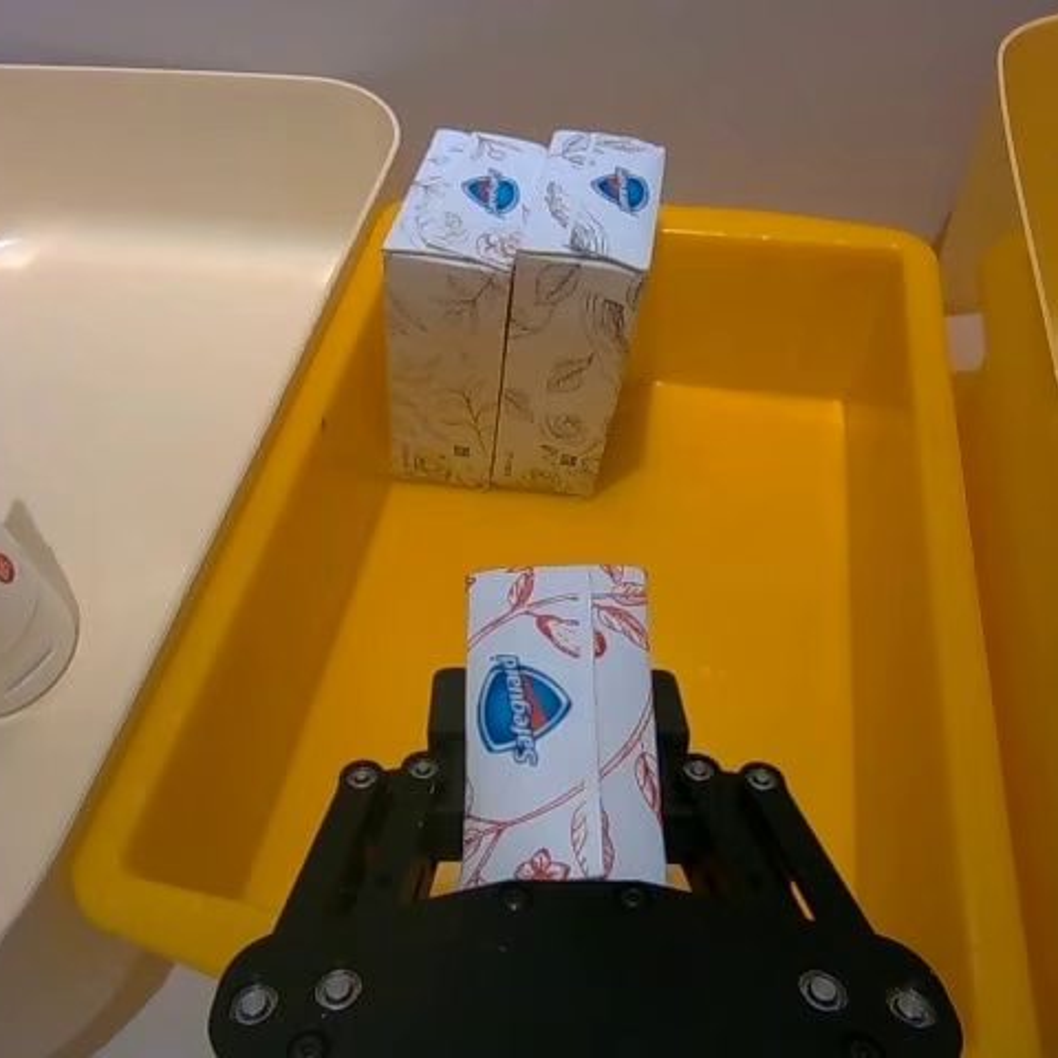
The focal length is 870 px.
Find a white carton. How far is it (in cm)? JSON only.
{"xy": [589, 236], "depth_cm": 22.7}
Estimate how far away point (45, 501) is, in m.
0.320
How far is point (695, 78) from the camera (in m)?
0.304
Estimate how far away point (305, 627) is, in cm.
24.9
